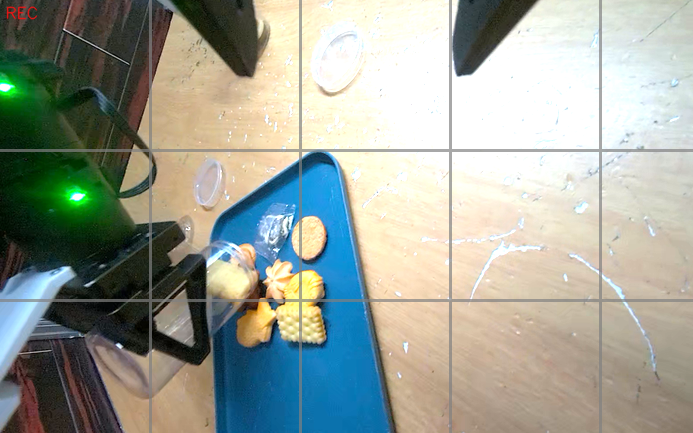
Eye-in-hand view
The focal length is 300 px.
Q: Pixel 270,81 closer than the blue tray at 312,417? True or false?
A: false
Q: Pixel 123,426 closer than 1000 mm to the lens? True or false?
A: true
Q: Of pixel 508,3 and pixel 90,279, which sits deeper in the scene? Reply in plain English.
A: Between pixel 508,3 and pixel 90,279, the greater distance from the camera belongs to pixel 90,279.
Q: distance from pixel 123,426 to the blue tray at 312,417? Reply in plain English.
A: In the real scene, pixel 123,426 and the blue tray at 312,417 are separated by 417 mm, point to point.
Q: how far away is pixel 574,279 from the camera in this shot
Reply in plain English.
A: The distance between the lens and pixel 574,279 is 173 mm.
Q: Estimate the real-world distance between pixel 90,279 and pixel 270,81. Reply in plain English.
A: The Euclidean distance from pixel 90,279 to pixel 270,81 measures 322 mm.
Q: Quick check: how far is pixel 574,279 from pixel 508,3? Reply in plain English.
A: Pixel 508,3 lies at a distance from pixel 574,279 of about 169 mm.
